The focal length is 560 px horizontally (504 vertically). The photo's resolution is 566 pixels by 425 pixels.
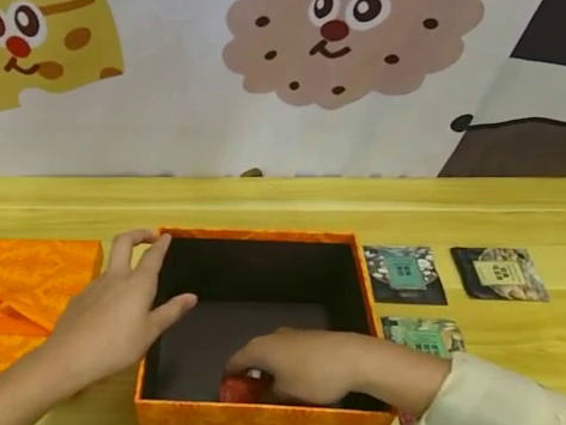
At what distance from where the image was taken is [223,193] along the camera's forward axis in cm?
76.9

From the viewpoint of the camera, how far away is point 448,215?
790mm

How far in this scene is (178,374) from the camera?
566 millimetres

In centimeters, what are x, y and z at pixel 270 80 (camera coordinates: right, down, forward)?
(-1.5, -17.0, 65.4)

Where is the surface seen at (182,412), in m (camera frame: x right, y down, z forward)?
(-0.074, 0.161, 0.410)

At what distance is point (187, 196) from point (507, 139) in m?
0.431

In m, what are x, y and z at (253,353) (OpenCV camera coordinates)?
(-0.025, 0.124, 0.456)

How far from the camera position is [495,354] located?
25.08 inches

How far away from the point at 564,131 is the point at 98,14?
2.024 ft

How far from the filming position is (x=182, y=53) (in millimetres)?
592

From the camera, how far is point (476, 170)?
2.753ft

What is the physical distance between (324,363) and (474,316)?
31.4 centimetres

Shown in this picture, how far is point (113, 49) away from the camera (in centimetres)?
58.1

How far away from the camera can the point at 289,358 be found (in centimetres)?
42.9

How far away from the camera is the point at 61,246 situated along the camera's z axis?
616 millimetres
